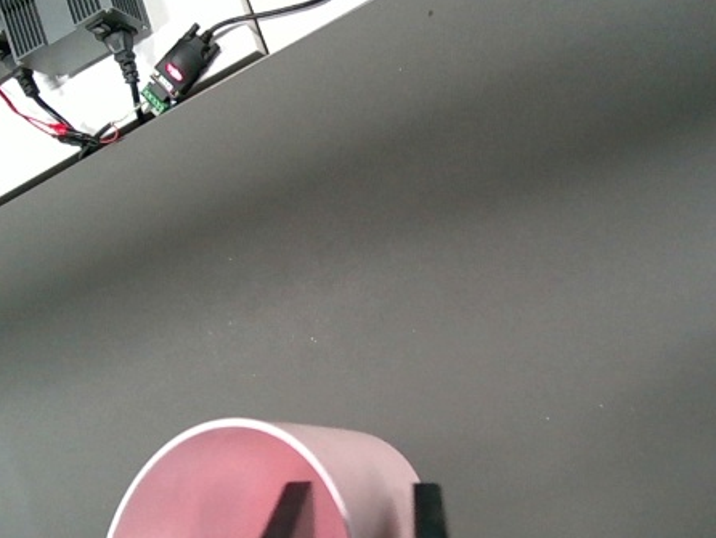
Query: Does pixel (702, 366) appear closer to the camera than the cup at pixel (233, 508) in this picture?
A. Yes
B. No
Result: B.
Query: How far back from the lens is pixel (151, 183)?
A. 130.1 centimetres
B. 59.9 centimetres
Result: B.
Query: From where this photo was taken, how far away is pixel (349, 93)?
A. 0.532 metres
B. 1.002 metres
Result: A.
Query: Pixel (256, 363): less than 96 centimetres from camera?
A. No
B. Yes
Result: B.
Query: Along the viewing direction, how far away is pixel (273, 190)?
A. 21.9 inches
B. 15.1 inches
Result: A.
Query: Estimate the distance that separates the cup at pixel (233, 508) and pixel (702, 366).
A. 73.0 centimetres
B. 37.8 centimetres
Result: B.
